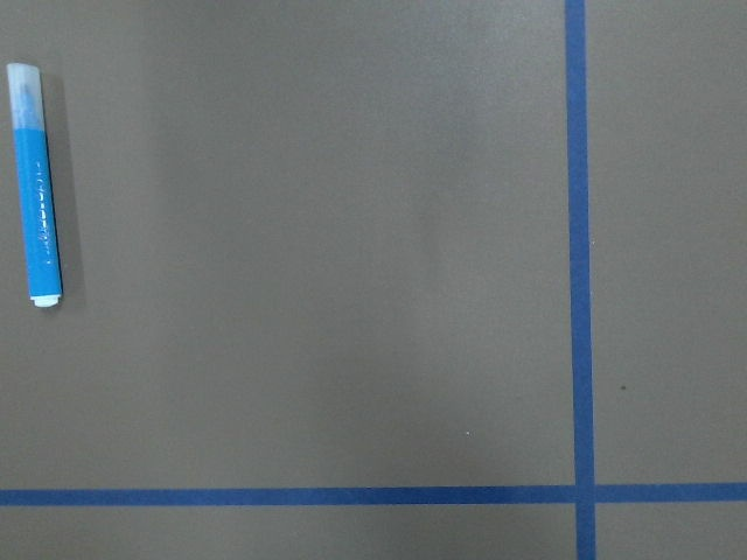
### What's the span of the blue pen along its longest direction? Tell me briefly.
Looks like 13.5 cm.

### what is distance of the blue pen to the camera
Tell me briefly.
Roughly 29.9 cm.

